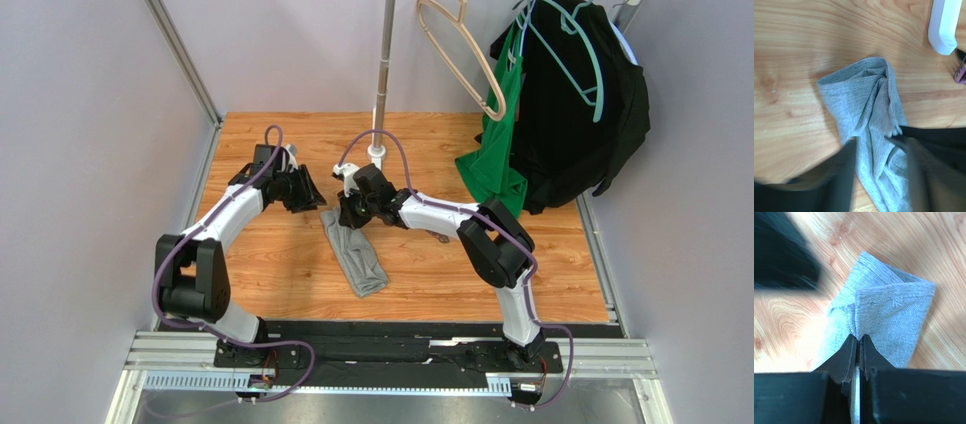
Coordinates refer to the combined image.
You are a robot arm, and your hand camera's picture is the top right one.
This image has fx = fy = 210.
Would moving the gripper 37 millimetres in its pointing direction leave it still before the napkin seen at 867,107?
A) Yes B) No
A
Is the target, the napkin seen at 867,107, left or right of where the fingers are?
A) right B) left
B
